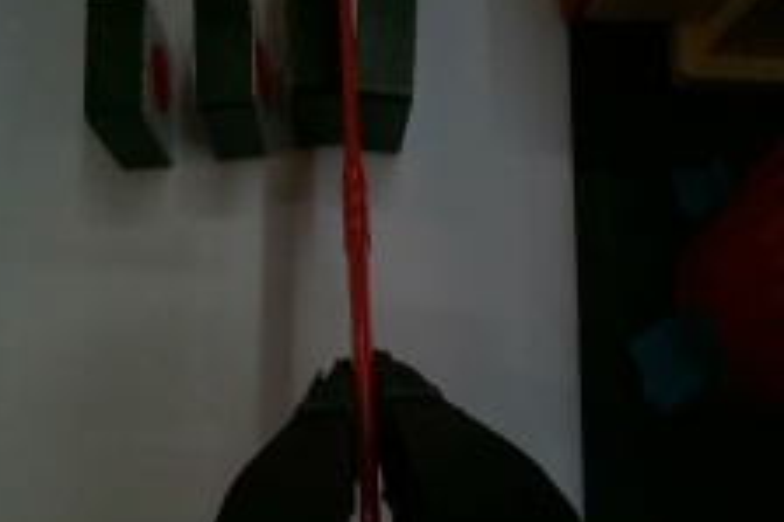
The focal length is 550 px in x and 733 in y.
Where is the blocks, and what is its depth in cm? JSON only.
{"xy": [232, 64], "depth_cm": 16.1}
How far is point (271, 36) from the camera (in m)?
0.20
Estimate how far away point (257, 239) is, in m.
0.19
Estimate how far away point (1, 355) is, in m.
0.18
